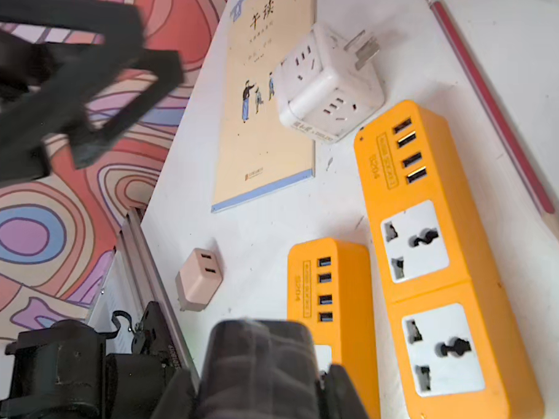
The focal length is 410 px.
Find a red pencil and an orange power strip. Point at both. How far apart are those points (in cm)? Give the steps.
Red pencil: at (544, 204), depth ≈ 20.2 cm
Orange power strip: at (470, 388), depth ≈ 18.0 cm
Difference in the image plane ≈ 8.7 cm
Depth difference = 20.2 - 18.0 = 2.2 cm
Total distance = √(difference in the image plane² + depth difference²) = √(8.7² + 2.2²) = 9.0 cm
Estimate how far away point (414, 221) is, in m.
0.224
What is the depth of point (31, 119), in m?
0.148
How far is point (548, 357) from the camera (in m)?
0.184
